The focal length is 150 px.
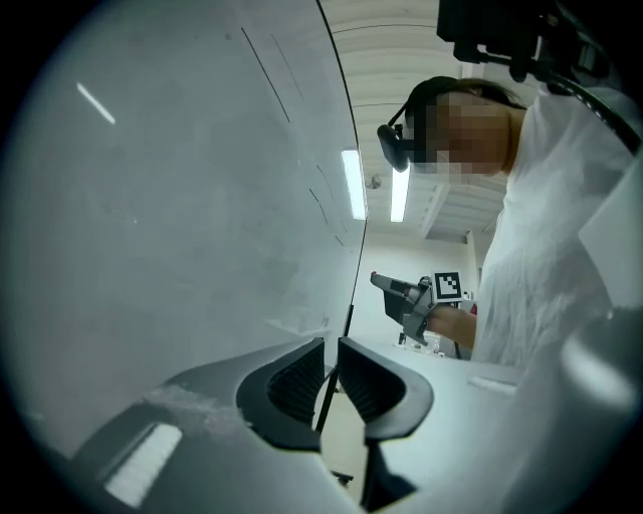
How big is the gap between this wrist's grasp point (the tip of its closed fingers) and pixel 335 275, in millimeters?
344

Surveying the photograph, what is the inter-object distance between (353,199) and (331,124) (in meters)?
0.30

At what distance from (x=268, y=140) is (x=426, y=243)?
3.48 meters

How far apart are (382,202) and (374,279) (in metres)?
2.50

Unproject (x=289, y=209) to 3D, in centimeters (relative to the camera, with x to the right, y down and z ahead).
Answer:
(-4.9, -7.2, 21.2)

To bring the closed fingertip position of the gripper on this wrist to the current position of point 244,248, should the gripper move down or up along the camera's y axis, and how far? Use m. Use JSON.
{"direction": "up", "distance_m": 0.064}

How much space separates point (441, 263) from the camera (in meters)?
2.63

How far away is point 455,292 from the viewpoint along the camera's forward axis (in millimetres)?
223

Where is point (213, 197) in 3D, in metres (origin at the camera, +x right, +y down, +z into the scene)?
(-0.093, -0.052, 0.106)

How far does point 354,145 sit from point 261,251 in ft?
1.96

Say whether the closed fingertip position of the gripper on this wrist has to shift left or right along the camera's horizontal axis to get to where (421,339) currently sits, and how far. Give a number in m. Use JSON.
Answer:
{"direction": "right", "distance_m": 0.189}

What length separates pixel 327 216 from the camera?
1.143 ft

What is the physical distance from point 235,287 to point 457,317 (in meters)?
0.36

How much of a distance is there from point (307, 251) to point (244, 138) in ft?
0.66

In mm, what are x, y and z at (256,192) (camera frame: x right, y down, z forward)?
(-73, -73, 150)

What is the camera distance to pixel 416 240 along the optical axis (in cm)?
288.8

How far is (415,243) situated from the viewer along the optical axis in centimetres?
287.3

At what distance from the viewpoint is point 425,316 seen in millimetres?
243

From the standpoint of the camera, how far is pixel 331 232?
0.38 m

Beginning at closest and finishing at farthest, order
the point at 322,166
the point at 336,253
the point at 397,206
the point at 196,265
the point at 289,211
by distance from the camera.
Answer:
the point at 196,265 → the point at 289,211 → the point at 322,166 → the point at 336,253 → the point at 397,206

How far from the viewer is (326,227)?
34.8 centimetres

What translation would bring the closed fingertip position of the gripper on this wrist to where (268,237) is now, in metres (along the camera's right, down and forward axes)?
(-0.076, -0.080, 0.070)

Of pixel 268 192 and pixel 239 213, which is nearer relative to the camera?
pixel 239 213

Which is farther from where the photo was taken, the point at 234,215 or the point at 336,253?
the point at 336,253

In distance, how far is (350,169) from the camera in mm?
503

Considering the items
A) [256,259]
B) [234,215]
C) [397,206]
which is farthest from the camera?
[397,206]
